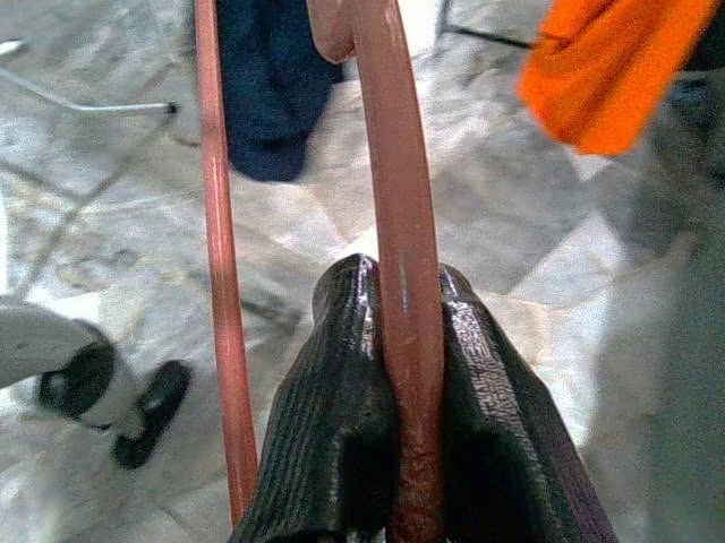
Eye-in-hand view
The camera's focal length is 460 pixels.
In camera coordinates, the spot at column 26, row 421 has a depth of 795 mm.
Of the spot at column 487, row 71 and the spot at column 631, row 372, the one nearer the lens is the spot at column 631, row 372.
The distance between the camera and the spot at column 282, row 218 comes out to 969 mm.
